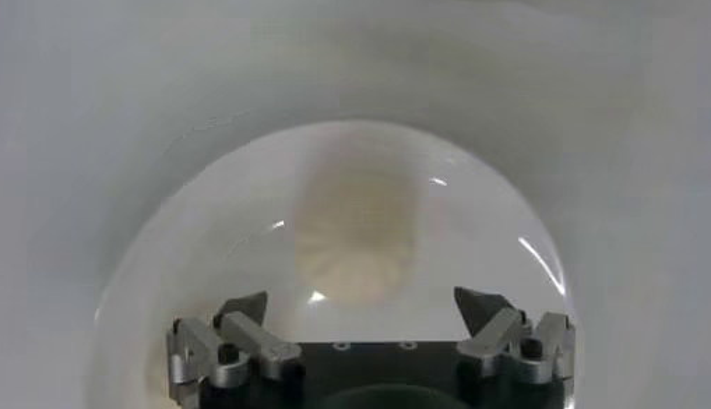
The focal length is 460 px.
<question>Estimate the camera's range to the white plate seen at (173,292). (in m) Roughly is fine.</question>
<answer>0.27 metres</answer>
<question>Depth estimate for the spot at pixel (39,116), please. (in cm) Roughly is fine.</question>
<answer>26 centimetres</answer>
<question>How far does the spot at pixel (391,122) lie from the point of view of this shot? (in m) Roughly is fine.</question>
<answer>0.31 metres</answer>
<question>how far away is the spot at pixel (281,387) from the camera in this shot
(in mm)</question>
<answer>146 millimetres</answer>
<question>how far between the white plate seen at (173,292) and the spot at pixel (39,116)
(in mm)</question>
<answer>130 millimetres</answer>
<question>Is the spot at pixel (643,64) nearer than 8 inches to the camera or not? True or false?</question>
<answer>false</answer>
